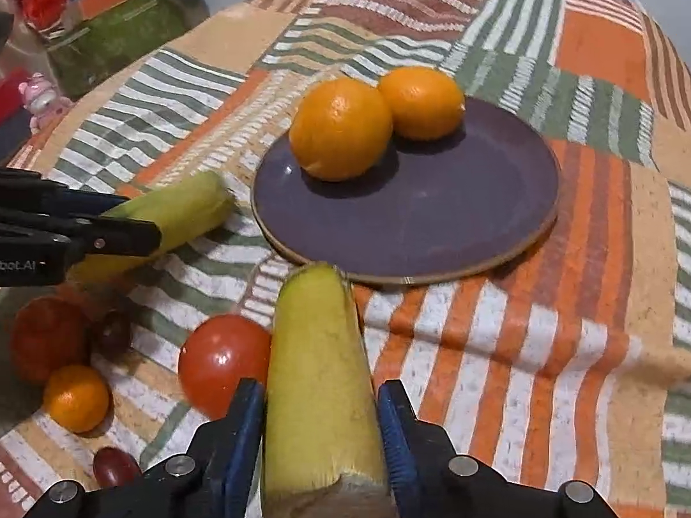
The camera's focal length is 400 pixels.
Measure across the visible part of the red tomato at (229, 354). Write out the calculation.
Physical span ≈ 4.3 cm
Edges: (182, 393), (263, 328)
Apparent span = √((263 - 182)² + (393 - 328)²) = 104 px
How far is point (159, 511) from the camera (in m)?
0.063
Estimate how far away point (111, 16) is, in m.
1.014
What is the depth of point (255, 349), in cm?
15.1
